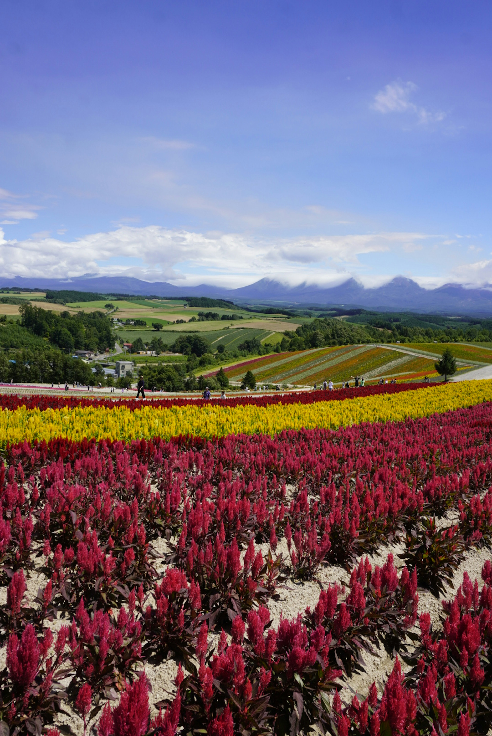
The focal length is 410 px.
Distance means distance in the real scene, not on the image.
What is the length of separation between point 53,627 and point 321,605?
2.41m

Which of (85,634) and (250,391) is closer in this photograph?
(85,634)

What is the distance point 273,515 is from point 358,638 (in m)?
1.80

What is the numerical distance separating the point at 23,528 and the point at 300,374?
69.2m

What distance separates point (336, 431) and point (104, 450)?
21.3ft

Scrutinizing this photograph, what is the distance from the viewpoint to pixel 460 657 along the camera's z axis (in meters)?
3.11

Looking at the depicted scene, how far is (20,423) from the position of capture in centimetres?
975

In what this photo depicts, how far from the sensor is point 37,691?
258 centimetres

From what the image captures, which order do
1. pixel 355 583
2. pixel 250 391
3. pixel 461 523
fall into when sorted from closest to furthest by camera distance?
pixel 355 583 → pixel 461 523 → pixel 250 391

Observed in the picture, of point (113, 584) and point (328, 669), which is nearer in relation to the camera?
point (328, 669)

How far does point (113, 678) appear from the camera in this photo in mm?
2953

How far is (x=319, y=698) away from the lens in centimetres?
290

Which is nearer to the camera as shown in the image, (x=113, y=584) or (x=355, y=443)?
(x=113, y=584)

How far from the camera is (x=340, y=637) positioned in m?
3.37

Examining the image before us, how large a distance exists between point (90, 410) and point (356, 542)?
33.1 ft

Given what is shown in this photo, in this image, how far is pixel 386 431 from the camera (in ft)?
36.7

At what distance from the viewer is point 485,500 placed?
20.2ft

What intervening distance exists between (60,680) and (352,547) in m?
3.41

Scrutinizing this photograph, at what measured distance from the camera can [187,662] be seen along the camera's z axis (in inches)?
121

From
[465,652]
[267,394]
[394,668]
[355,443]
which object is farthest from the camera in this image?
[267,394]

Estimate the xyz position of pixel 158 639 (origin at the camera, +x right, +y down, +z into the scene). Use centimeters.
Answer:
(-73, 227, 338)

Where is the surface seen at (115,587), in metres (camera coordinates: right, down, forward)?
(-1.22, 2.05, 3.78)

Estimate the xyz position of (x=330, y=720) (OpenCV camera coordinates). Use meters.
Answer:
(0.58, 2.42, 2.79)
